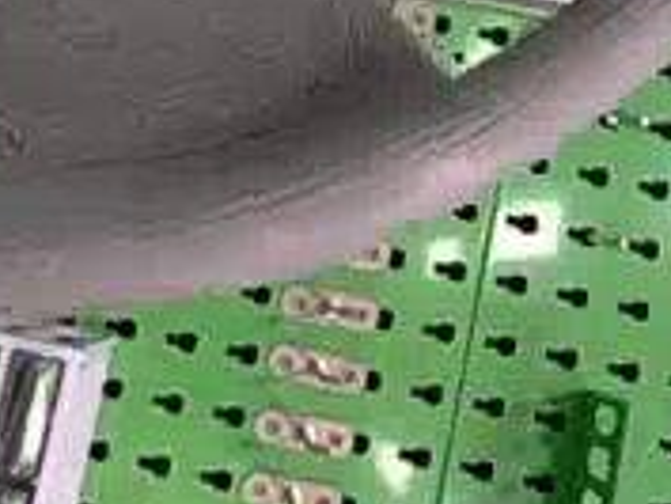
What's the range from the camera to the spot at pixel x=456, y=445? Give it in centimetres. 68.0cm
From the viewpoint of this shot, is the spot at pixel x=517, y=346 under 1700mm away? yep
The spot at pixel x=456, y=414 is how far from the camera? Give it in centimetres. 68.1cm
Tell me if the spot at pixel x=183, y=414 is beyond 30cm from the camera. yep
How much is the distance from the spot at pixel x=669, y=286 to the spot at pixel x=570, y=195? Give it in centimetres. 10.6cm
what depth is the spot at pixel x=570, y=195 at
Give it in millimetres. 700mm
